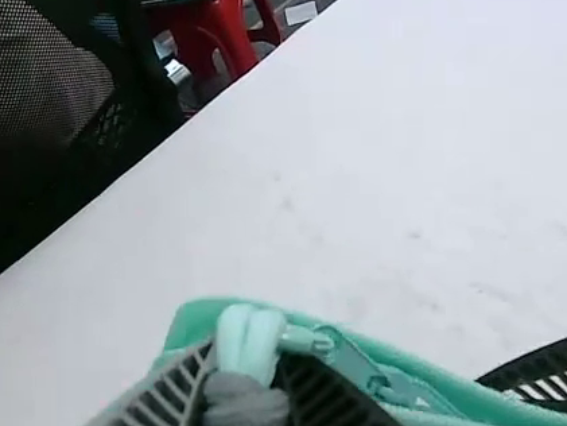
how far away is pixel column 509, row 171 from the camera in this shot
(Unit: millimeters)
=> 438 millimeters
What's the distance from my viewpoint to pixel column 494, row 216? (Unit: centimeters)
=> 41.8 centimeters
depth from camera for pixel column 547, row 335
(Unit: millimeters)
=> 356 millimeters
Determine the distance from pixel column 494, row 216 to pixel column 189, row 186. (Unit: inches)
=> 9.7 inches
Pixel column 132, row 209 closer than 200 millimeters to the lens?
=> no
